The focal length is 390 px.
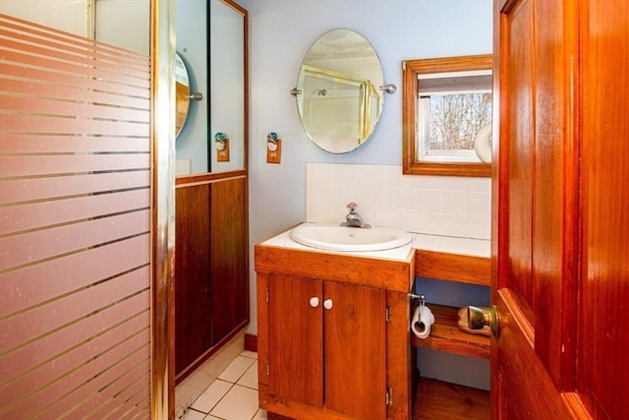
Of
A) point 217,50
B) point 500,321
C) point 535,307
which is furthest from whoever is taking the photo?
point 217,50

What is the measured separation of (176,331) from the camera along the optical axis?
6.13 ft

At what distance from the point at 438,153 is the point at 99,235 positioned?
63.4 inches

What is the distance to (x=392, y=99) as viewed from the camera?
2.10 meters

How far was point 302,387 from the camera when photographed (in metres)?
1.78

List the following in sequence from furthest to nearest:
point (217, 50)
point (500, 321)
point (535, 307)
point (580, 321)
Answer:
point (217, 50) → point (500, 321) → point (535, 307) → point (580, 321)

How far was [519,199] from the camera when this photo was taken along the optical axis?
0.71 m

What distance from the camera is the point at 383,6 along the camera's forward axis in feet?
6.86

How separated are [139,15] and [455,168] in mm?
1527

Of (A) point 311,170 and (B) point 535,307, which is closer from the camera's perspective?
(B) point 535,307

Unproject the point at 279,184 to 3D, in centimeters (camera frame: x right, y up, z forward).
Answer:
(-21, 16, 241)

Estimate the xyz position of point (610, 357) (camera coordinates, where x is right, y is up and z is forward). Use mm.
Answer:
(293, -146, 391)

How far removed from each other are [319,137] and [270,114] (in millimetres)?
365

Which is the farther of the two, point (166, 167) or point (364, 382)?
point (364, 382)

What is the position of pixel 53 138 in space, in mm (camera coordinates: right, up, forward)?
(-590, 162, 893)

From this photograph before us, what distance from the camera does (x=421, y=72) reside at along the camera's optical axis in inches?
79.7

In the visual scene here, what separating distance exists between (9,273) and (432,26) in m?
2.01

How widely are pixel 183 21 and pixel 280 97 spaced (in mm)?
672

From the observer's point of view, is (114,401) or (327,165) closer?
(114,401)

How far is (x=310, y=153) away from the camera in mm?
2307

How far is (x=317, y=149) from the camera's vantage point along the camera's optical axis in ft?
7.49

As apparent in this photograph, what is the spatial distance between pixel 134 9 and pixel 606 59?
124 cm

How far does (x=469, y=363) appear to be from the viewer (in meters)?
2.08
